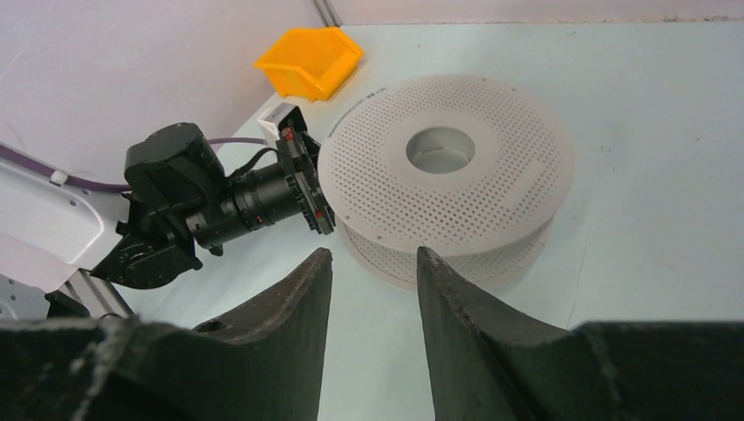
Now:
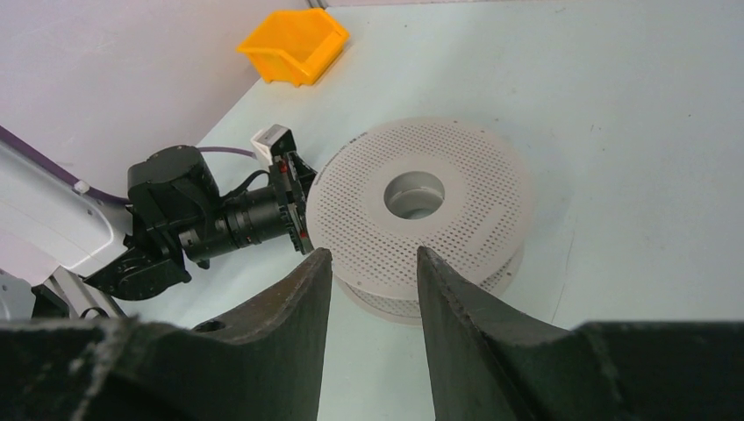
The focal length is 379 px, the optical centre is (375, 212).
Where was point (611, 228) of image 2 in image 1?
[620, 247]
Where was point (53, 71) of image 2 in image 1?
[79, 84]
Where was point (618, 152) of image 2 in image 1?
[627, 173]
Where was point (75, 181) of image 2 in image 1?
moved
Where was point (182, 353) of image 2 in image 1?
on the gripper
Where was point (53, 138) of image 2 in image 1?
[76, 147]
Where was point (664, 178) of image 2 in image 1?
[673, 199]
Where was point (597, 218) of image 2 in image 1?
[607, 237]
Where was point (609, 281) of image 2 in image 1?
[619, 299]
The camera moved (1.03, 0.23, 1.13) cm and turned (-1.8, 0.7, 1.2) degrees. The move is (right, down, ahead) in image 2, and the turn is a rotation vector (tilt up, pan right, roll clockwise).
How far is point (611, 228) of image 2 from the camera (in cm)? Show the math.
Match in image 1: (620, 247)
Lens distortion: small
With the camera's turn undone = (620, 247) rotated by (1.8, -0.7, -1.2) degrees = (614, 230)
Parallax in x = 614 − 611 = 3 px, too small to triangulate
Depth ≈ 33.5 cm
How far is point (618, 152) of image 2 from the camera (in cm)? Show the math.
Match in image 1: (627, 173)
Lens distortion: small
With the camera's turn undone = (627, 173) rotated by (1.8, -0.7, -1.2) degrees = (620, 156)
Parallax in y = 156 − 152 = 4 px, too small to triangulate
Depth ≈ 37.4 cm
